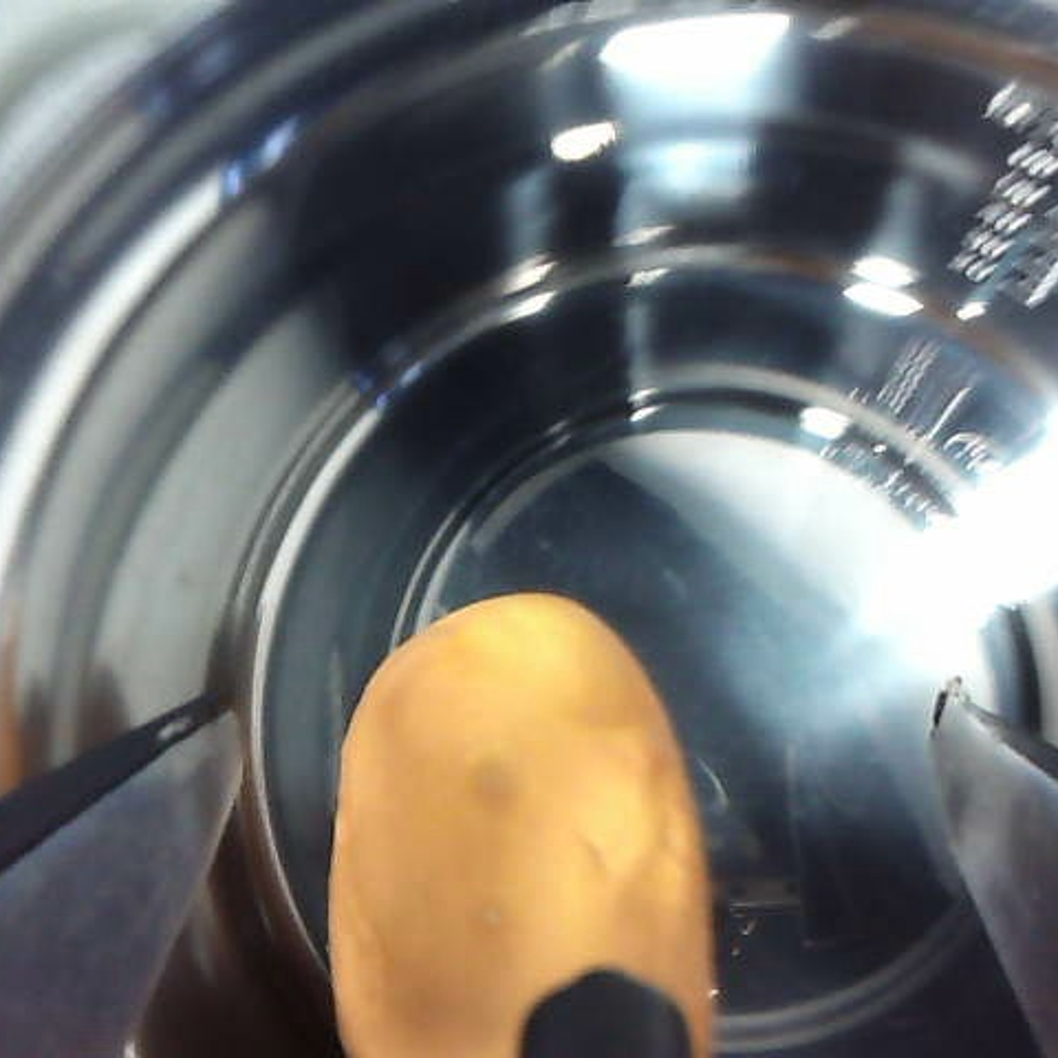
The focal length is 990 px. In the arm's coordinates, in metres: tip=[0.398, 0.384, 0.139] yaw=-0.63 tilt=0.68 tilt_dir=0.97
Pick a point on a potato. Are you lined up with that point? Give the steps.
Potato: pixel (516, 827)
Where the gripper would land if lowered straight down: (588, 725)
Error right in the picture ≈ -0.009 m
Error up in the picture ≈ -0.014 m
Picture right, in the arm's axes = (cos(yaw), sin(yaw)) = (cos(-0.63), sin(-0.63)) = (0.808, -0.589)
Picture up, in the arm's axes = (-sin(yaw), cos(yaw)) = (0.589, 0.808)
Move = error right × picture right + error up × picture up = -0.009 × (0.808, -0.589) + (-0.014) × (0.589, 0.808) = (-0.016, -0.006) m
Target = tip + move = (0.398, 0.384) + (-0.016, -0.006) = (0.382, 0.378) m
Distance to move = √((-0.016)² + (-0.006)²) = 0.017 m
Lined up (within 0.02 m)? 0.017 < 0.02, so yes
